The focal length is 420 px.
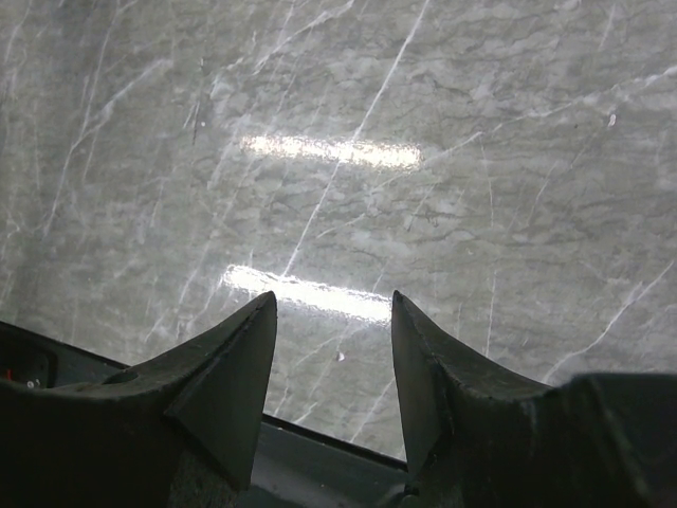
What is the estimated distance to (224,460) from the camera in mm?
90

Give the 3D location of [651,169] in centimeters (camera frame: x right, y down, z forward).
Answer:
(19.8, -5.4, 26.7)

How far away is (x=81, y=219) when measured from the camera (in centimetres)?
44.6

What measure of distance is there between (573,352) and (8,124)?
0.622m

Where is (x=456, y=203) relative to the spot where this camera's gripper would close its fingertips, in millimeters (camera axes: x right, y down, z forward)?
(87, -55, 162)

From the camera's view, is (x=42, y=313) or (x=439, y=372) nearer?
(x=439, y=372)

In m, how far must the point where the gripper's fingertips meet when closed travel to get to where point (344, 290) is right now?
0.197

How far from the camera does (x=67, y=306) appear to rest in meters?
0.463

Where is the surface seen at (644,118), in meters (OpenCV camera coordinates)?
(0.193, -0.087, 0.267)

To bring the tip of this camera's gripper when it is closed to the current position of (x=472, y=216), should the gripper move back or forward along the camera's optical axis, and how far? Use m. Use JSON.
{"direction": "forward", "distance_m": 0.158}

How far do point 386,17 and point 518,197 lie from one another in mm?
172

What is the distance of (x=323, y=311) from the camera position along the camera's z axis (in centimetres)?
35.4

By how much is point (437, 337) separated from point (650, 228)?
0.246 metres

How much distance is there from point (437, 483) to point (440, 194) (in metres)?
0.259

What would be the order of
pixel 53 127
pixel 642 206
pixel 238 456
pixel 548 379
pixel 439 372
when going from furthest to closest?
pixel 53 127, pixel 548 379, pixel 642 206, pixel 238 456, pixel 439 372

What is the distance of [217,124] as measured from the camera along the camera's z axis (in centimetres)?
37.9

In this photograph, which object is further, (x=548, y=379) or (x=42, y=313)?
(x=42, y=313)

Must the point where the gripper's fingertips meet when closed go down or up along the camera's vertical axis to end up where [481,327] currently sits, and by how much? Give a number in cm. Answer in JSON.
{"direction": "down", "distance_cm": 3.8}

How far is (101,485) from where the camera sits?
0.052 meters

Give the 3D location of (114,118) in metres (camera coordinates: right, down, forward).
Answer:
(-0.237, -0.137, 0.421)

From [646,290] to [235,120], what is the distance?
346mm

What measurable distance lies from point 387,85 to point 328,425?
287 millimetres

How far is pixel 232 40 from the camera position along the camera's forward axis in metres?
0.368

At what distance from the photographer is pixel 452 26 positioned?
304 millimetres

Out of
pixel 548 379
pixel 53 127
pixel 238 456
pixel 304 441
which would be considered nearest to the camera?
pixel 238 456

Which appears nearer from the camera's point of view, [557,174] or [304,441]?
[557,174]

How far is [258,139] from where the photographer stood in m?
0.365
